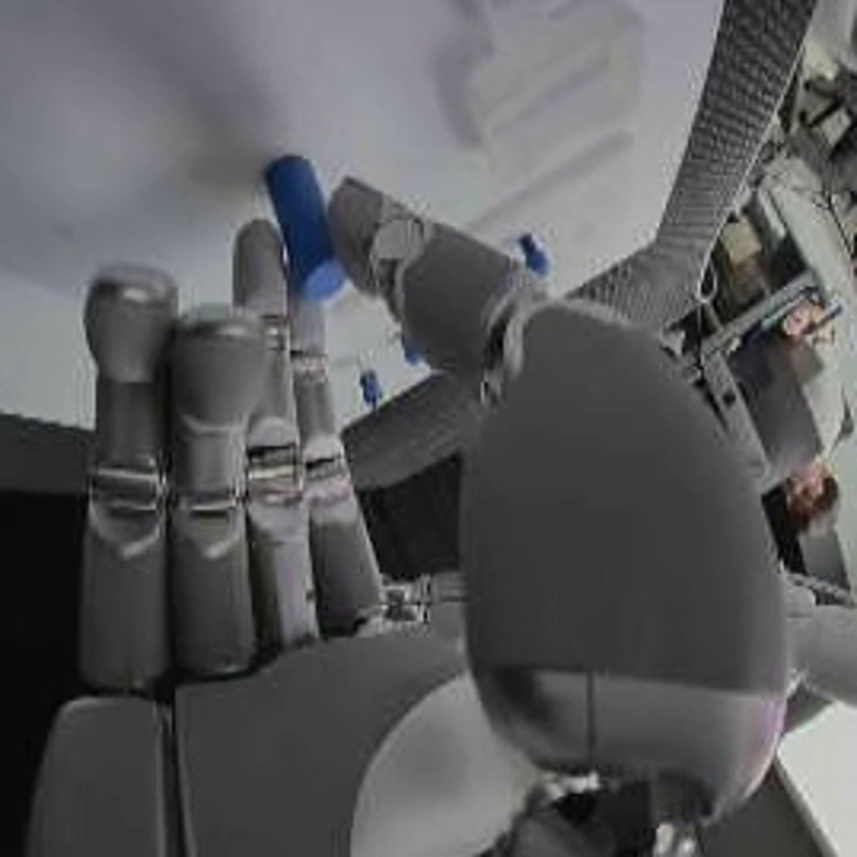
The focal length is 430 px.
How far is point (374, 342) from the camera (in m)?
0.280
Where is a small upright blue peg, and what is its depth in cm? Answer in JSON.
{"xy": [301, 221], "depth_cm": 12.1}
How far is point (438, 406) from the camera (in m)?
0.484
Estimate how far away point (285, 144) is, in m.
0.134
